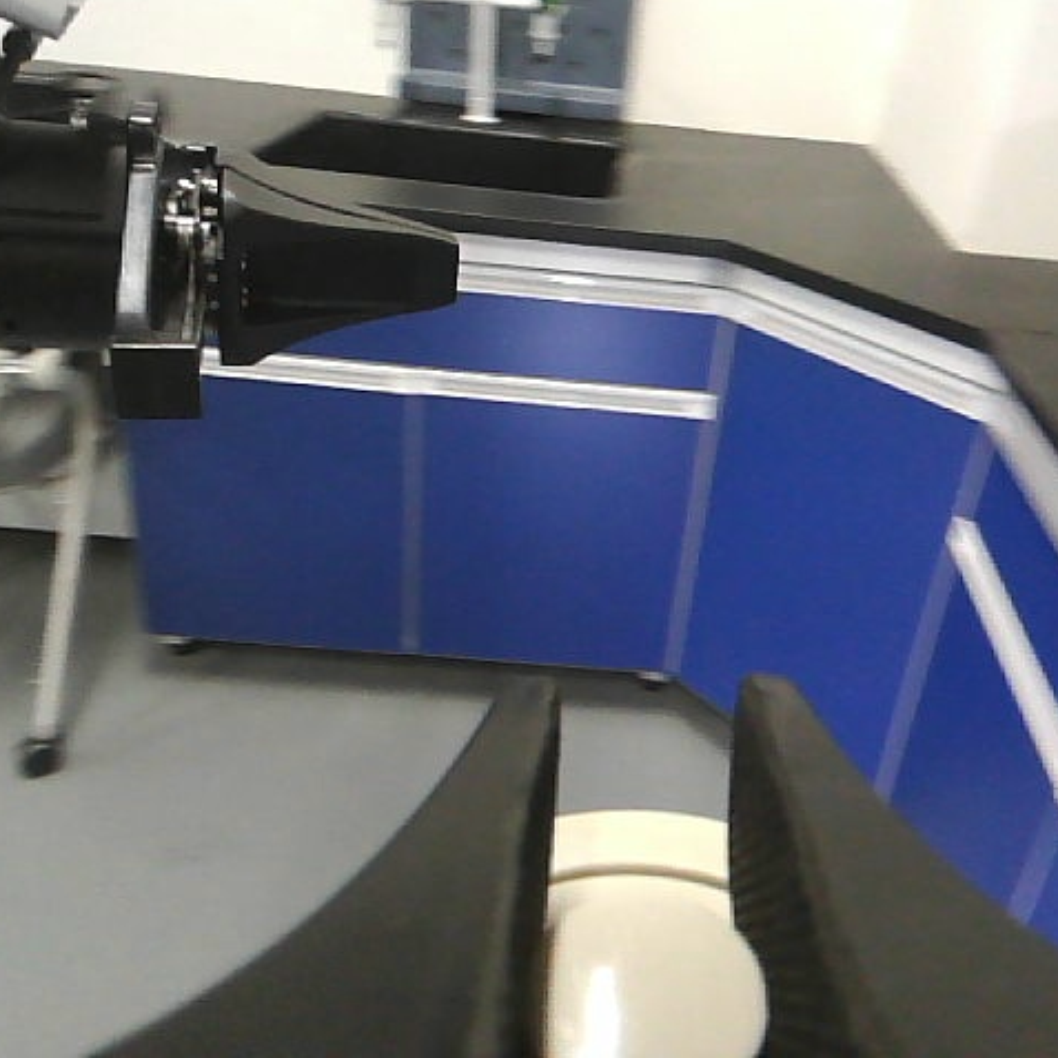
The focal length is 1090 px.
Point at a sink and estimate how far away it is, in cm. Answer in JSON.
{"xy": [446, 145], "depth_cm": 177.7}
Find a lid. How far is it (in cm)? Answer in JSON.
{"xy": [642, 970], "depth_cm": 9.3}
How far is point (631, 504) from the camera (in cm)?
153.1
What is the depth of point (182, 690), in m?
1.632
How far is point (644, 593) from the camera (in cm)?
160.7
